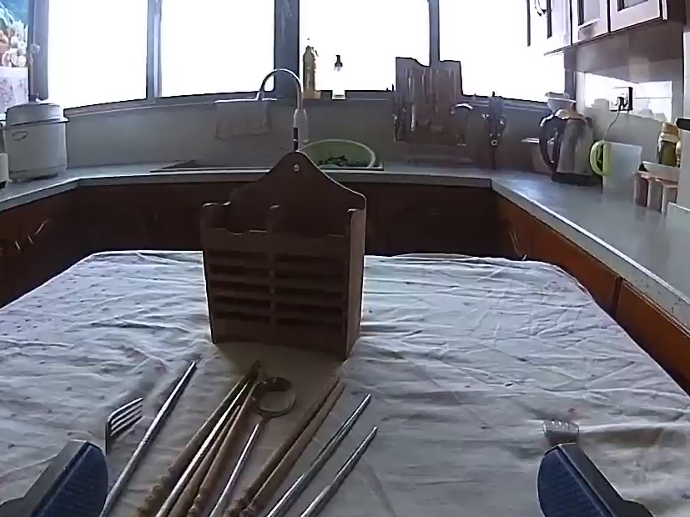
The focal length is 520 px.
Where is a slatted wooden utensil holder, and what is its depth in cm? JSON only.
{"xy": [284, 248], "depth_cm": 46.5}
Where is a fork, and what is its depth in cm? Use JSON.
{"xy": [132, 409], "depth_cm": 37.8}
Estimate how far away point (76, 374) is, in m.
0.436
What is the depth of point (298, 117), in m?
1.952
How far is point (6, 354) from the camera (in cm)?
46.5
